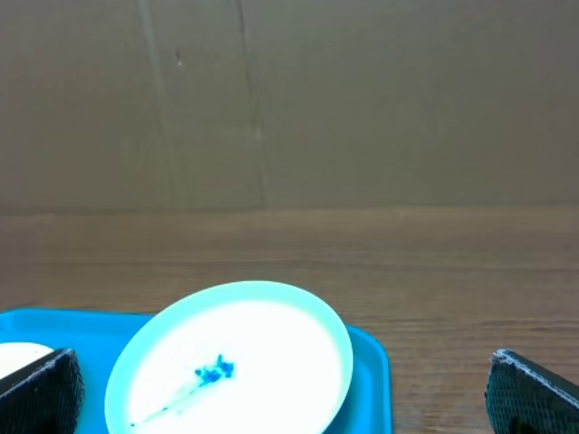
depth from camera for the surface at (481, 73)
About 52.5 cm.

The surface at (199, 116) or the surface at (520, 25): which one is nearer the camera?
The surface at (520, 25).

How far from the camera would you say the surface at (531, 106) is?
About 52.8 cm.

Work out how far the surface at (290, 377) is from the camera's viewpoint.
About 32.6 cm.

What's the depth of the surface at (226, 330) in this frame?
About 37.5 cm.

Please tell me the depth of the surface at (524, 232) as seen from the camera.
About 50.8 cm.

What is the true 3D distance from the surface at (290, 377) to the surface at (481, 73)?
About 43.1 cm.

